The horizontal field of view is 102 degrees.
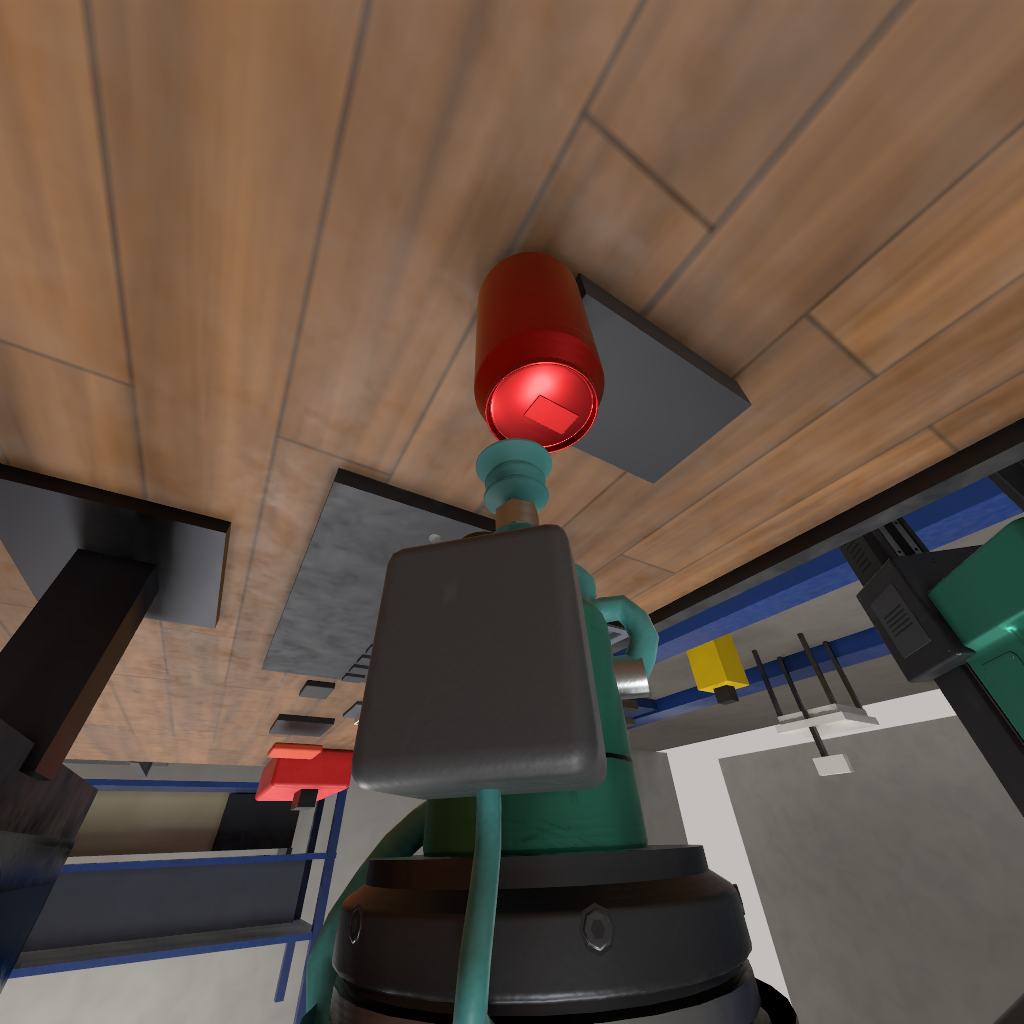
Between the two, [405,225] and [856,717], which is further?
[856,717]

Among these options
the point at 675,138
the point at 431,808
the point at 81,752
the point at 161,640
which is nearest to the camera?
the point at 431,808

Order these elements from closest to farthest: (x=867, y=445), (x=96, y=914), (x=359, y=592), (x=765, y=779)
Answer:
(x=867, y=445), (x=359, y=592), (x=96, y=914), (x=765, y=779)

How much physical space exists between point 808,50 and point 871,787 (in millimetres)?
9479

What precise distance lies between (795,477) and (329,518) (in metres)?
0.477

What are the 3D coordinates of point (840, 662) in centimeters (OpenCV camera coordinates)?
(273.3, 125.2, 342.4)

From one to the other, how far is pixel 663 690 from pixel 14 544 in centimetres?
485.9

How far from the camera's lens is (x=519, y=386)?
19.0cm

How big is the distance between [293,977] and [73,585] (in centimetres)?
577.4

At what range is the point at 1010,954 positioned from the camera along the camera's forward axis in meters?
4.959

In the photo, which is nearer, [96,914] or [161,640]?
[161,640]

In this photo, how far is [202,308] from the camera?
271 mm

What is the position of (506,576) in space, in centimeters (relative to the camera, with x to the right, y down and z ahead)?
(-0.1, 1.0, 6.3)

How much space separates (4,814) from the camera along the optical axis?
0.349m

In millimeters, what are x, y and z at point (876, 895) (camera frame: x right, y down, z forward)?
(5361, 5640, 6052)

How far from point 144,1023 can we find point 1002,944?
362.61 inches

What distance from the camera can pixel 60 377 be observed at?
1.004 feet

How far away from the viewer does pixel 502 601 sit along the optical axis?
0.060 metres

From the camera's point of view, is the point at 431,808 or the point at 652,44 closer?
the point at 431,808

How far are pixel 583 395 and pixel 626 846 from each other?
170 mm

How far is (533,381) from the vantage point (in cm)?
18.8

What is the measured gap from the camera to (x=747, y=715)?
5462mm

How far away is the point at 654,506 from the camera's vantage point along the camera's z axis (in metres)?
0.450
